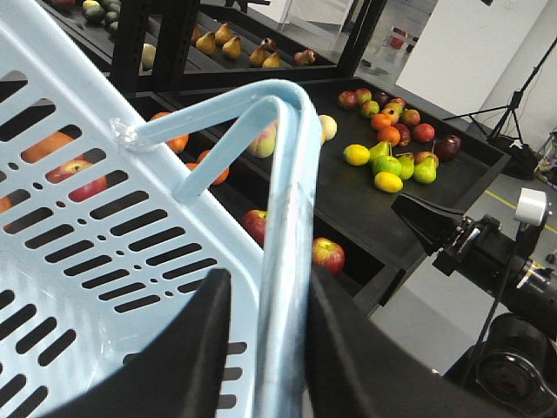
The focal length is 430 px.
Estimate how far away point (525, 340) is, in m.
0.454
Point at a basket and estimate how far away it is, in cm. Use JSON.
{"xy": [101, 269], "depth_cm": 30.3}
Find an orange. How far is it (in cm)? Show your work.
Location: (389, 134)
Opposite edges: (378, 130), (399, 139)
Span in the image = √((399 − 378)² + (139 − 130)²) = 23 px
Physical span ≈ 7.7 cm
Depth = focal length × physical span ÷ span in the image = 430 × 7.7 ÷ 23 = 144.0 cm
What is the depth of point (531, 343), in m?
0.453
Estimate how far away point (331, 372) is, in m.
0.086
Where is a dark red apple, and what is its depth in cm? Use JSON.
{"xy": [254, 219], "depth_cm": 76.6}
